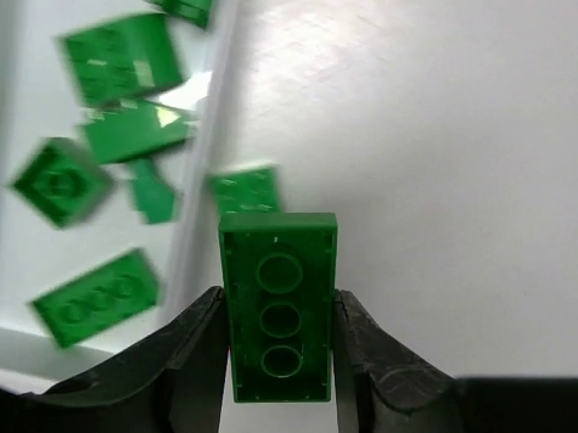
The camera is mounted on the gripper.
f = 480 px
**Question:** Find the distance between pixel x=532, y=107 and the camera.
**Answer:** Depth: 9.6 inches.

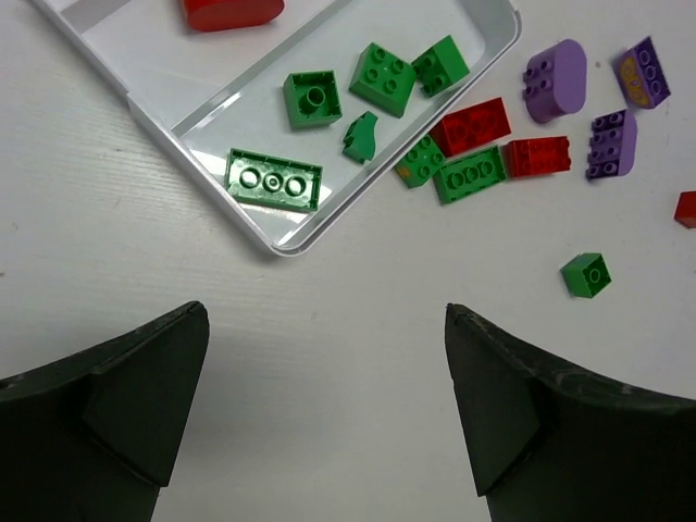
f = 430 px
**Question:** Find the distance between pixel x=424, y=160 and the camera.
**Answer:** Depth: 13.0 inches.

